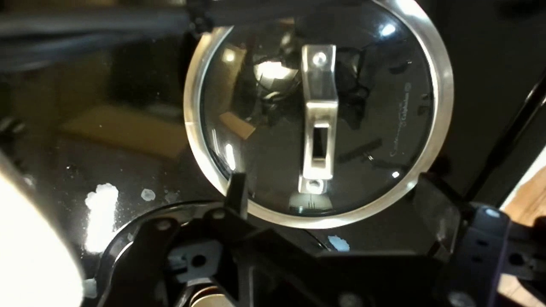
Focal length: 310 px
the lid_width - 6.3 inches
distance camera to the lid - 6.8 inches
